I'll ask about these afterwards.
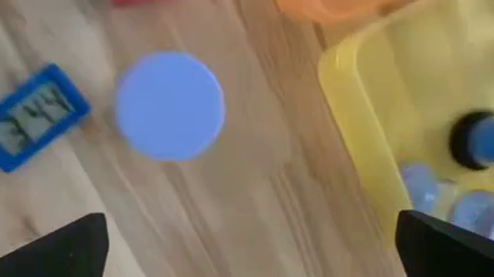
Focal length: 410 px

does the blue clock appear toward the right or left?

left

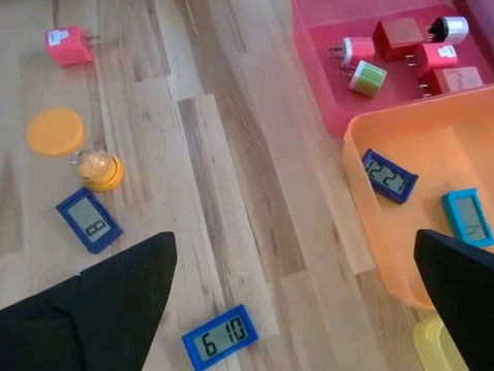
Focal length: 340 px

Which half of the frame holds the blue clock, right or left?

left

